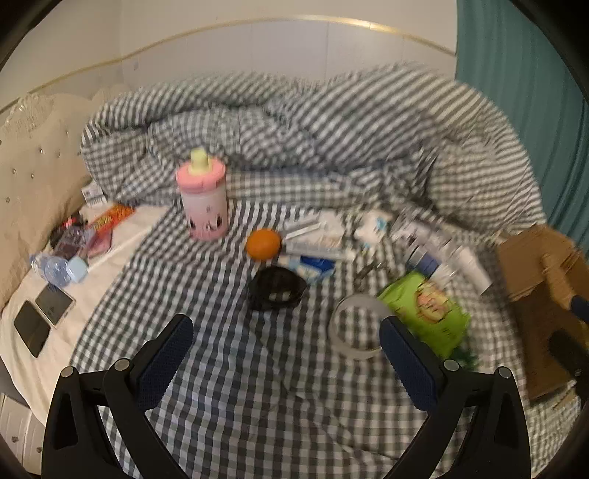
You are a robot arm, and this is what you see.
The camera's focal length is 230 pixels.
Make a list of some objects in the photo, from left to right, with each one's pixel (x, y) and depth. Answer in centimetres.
- orange snack wrapper: [107, 221], 44.3 cm
- pink tumbler: [201, 181], 31.4 cm
- orange fruit: [262, 244], 35.1 cm
- checkered blanket: [267, 394], 21.8 cm
- white tube: [302, 248], 34.4 cm
- white ring: [373, 304], 29.6 cm
- green snack bag: [438, 321], 24.3 cm
- white tube: [463, 257], 32.6 cm

